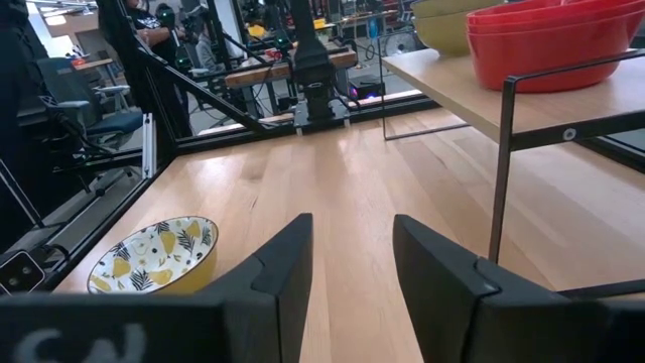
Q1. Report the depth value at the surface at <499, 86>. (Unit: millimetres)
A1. 264 millimetres.

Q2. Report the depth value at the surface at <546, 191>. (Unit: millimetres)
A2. 386 millimetres.

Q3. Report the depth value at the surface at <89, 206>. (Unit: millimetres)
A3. 600 millimetres.

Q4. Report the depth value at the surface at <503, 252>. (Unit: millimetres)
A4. 316 millimetres.

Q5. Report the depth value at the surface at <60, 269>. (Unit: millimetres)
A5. 420 millimetres.

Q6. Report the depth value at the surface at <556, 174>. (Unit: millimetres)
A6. 411 millimetres.

